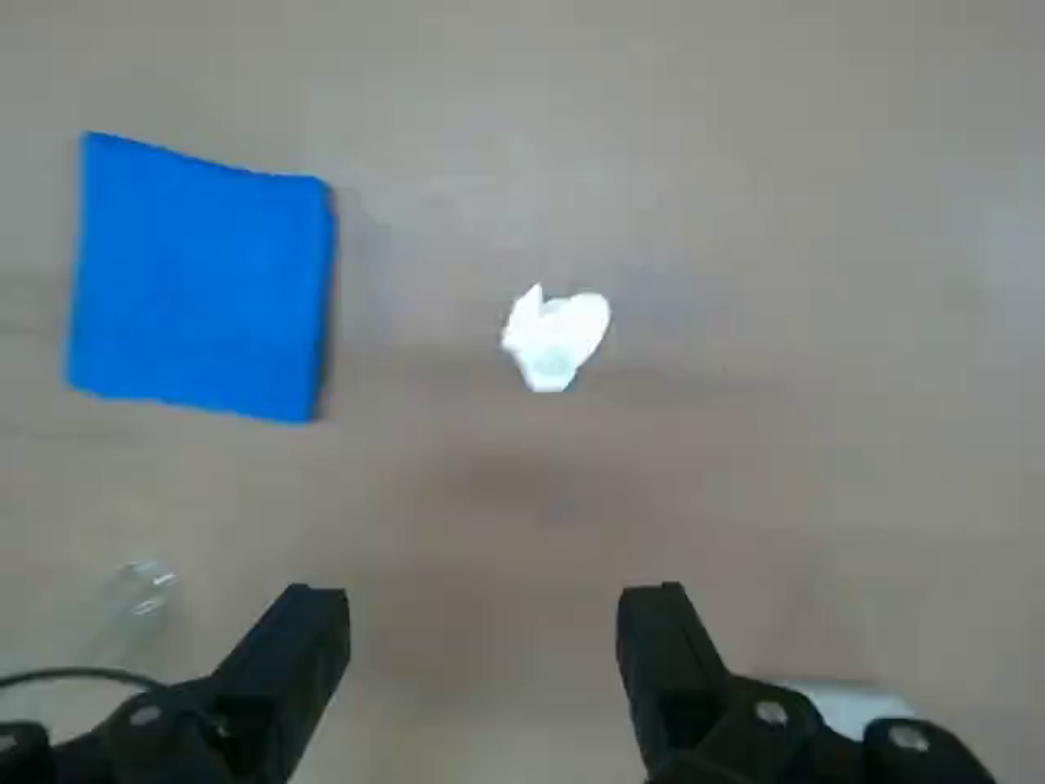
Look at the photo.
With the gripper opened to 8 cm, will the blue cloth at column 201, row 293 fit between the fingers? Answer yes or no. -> no
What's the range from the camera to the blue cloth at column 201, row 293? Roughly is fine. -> approx. 47 cm
